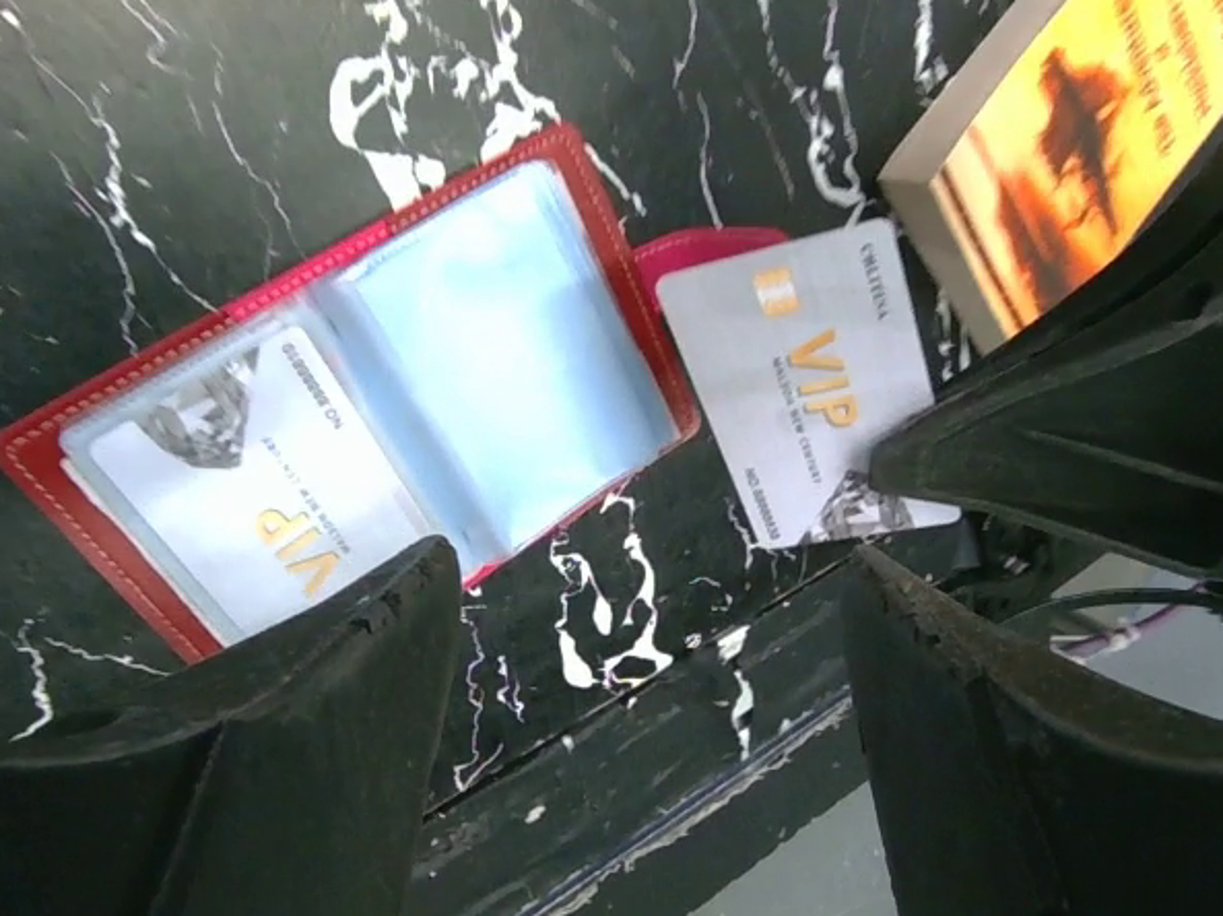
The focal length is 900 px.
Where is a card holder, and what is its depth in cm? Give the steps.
Pixel: (436, 386)
Edge pixels: (108, 577), (642, 282)
Size in pixels = √((642 − 108)² + (577 − 282)²) = 610 px
Real size ≈ 15.7 cm
Distance from the camera = focal length × real size ÷ size in pixels = 900 × 15.7 ÷ 610 = 23.2 cm
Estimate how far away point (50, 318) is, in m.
0.194
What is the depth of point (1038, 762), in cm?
7.2
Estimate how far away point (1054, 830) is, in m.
0.069
